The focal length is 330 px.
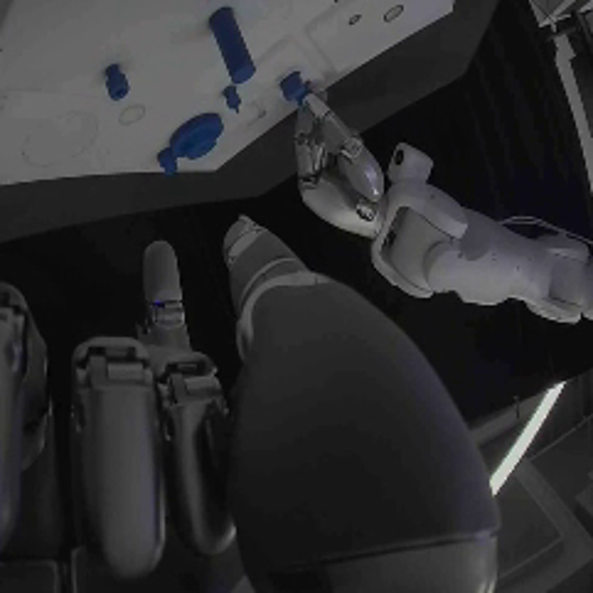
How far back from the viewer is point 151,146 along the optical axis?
0.32 m

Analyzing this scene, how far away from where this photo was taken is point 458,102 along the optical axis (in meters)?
1.20

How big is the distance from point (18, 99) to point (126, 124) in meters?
0.11

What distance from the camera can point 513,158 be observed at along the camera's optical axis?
1185 millimetres

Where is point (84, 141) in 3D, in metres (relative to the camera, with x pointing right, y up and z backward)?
(-0.177, 0.110, -0.233)

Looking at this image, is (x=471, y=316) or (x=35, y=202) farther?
(x=471, y=316)

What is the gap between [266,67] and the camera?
286mm

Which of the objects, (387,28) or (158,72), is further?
(387,28)

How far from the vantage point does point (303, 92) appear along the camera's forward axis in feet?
1.14

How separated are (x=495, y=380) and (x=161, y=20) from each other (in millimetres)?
1556

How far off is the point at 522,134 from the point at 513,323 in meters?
0.63

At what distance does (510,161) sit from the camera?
1189 millimetres

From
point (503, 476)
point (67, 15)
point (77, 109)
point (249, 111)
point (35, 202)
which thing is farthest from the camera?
point (503, 476)

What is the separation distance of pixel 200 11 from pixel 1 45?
114 mm

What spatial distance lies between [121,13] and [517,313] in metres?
1.54

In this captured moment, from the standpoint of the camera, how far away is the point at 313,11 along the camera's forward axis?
242 mm

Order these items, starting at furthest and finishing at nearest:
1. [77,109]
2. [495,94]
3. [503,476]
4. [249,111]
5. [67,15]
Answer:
[503,476] > [495,94] > [249,111] > [77,109] > [67,15]

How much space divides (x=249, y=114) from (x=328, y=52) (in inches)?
4.64

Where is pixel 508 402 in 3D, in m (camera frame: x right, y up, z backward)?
(0.960, -0.362, -1.312)

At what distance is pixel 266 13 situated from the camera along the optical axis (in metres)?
0.22

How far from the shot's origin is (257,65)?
0.28 m

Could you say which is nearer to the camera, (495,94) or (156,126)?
(156,126)

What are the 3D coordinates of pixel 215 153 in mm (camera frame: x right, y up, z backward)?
(-111, 163, -442)
